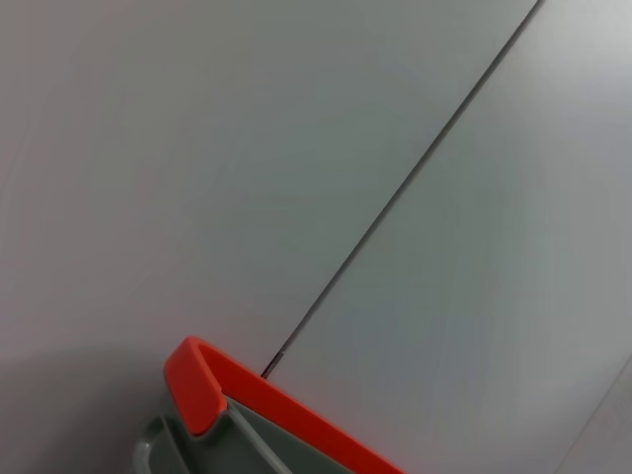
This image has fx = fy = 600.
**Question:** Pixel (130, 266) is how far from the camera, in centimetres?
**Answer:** 42.8 cm.

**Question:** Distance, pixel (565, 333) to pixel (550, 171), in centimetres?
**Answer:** 18.0 cm.

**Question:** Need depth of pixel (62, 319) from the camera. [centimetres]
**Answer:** 41.4 cm.

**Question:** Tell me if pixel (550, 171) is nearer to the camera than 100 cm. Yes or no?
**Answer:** Yes.

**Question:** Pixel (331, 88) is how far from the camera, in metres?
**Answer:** 0.474 m.

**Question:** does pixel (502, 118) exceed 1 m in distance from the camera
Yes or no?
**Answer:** No.

